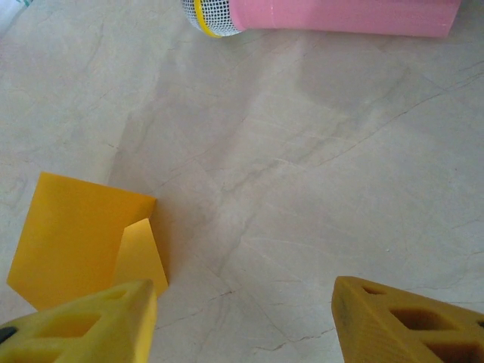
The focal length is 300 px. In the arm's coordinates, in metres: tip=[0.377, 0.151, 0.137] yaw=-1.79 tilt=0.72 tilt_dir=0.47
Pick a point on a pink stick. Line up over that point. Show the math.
Pink stick: at (340, 15)
Where the gripper would land: (332, 246)
Gap right in the picture: about 0.017 m
Gap up in the picture: about 0.141 m
Picture right, in the arm's axes = (cos(yaw), sin(yaw)) = (cos(-1.79), sin(-1.79)) = (-0.217, -0.976)
Picture up, in the arm's axes = (-sin(yaw), cos(yaw)) = (0.976, -0.217)
Move = gap right * picture right + gap up * picture up = 0.017 * (-0.217, -0.976) + 0.141 * (0.976, -0.217) = (0.134, -0.047) m
Target = tip + move = (0.377, 0.151) + (0.134, -0.047) = (0.511, 0.104) m
Length of the move = sqrt(0.134^2 + (-0.047)^2) = 0.142 m
Lined up before moving (within 0.02 m)? 0.142 >= 0.02, so no
